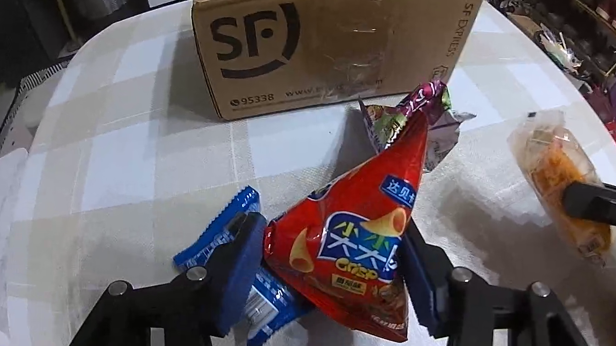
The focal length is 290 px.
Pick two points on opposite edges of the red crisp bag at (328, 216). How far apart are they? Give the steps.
Real size ≈ 5.0 cm
Edge pixels: (285, 212), (407, 225)
Size in the image = √((407 − 285)² + (225 − 212)²) = 123 px
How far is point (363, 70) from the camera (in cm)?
22.0
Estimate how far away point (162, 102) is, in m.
0.24
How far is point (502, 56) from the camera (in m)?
0.32
